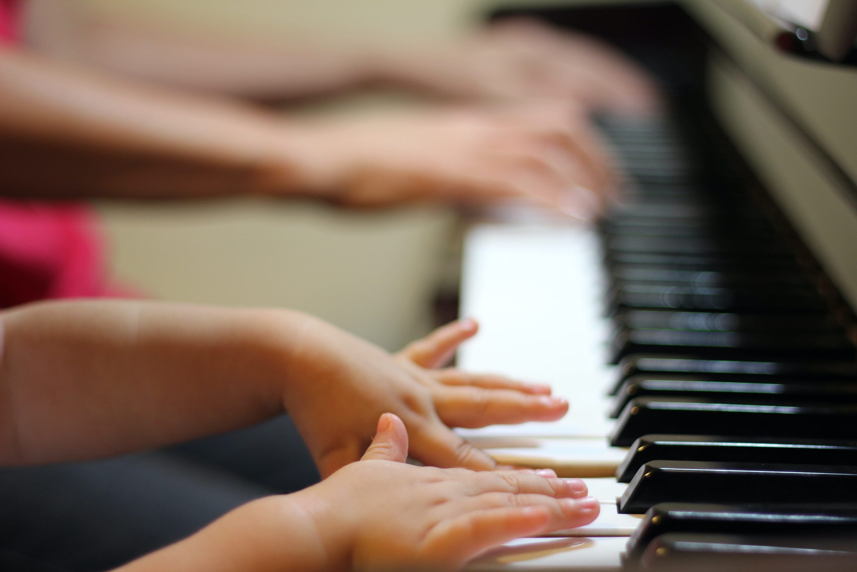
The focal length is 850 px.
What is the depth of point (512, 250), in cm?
40.6
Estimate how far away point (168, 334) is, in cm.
27.6
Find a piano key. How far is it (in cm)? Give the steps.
Position in the image: (723, 321)
Edges: (614, 318), (842, 330)
Span in pixels = √((842 − 614)² + (330 − 318)²) = 228 px
True span ≈ 9.0 cm
Distance = focal length × true span ÷ span in pixels = 850 × 9.0 ÷ 228 = 33.6 cm
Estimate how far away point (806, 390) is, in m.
0.295
